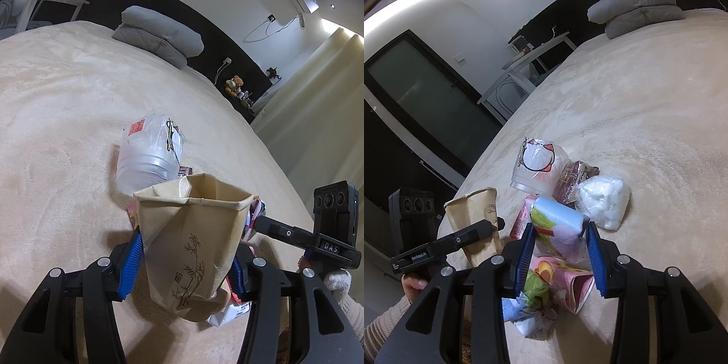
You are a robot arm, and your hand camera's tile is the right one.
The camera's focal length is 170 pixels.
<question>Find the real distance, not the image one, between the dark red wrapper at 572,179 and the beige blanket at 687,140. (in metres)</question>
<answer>Around 0.142 m</answer>
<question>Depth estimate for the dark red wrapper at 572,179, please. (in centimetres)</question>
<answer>Around 20.0 cm</answer>
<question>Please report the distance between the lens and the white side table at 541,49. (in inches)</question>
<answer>Around 41.1 in</answer>
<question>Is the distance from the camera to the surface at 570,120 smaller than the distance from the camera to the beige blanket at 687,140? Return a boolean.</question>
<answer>False</answer>
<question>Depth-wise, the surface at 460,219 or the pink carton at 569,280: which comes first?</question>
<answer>The pink carton at 569,280</answer>
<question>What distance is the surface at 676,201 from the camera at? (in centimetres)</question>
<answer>Around 11.6 cm</answer>
